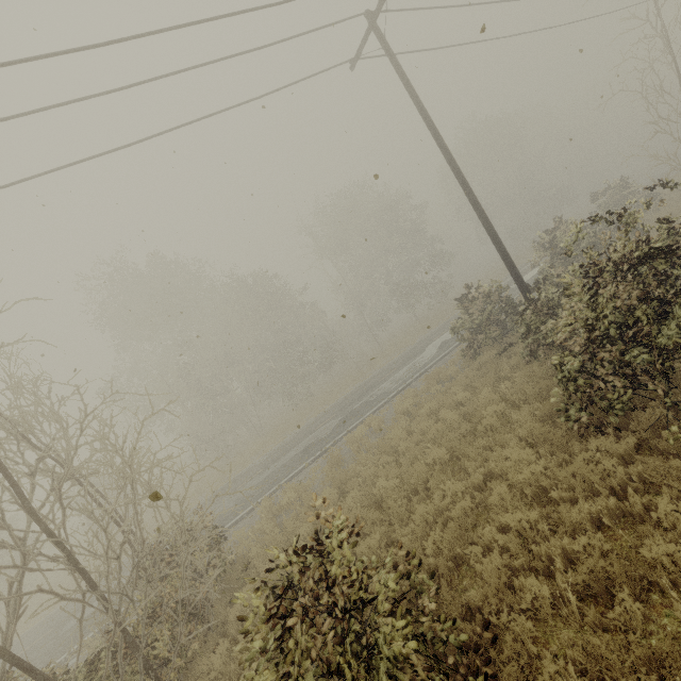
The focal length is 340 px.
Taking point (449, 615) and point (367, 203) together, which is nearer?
point (449, 615)

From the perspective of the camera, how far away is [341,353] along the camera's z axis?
31203 millimetres

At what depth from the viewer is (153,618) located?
7.12 metres

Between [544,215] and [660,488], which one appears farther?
[544,215]

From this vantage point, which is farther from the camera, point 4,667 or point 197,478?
point 197,478

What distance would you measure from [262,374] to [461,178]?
21.6 meters

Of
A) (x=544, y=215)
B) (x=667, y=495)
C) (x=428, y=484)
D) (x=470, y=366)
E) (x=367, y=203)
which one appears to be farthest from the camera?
(x=544, y=215)

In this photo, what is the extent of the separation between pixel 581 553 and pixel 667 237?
580cm

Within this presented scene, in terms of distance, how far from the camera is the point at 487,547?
593cm

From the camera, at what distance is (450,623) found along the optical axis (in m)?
3.67

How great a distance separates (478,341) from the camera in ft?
48.0

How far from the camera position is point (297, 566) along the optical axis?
12.2 feet

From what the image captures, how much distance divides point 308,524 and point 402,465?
328cm

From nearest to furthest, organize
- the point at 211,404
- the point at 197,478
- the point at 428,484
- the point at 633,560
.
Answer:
the point at 633,560, the point at 428,484, the point at 211,404, the point at 197,478

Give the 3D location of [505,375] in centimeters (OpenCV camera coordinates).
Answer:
(579, 121, 1191)

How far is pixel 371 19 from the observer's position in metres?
10.3

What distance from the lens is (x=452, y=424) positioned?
1025 centimetres

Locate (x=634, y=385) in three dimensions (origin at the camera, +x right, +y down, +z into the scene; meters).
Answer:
(6.00, 0.92, 6.94)

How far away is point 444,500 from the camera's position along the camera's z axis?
7617 millimetres

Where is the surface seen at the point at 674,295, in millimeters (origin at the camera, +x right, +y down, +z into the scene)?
(5534, -750, 5648)
